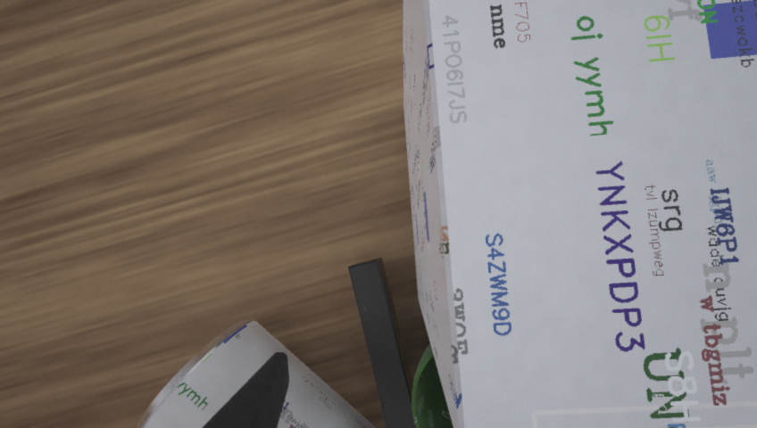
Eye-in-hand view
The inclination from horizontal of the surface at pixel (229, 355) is 51 degrees.
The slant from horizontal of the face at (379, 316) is 0 degrees.
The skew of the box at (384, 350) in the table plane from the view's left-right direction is 76 degrees.
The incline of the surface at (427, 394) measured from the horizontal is 80 degrees.
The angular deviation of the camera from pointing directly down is 6 degrees.
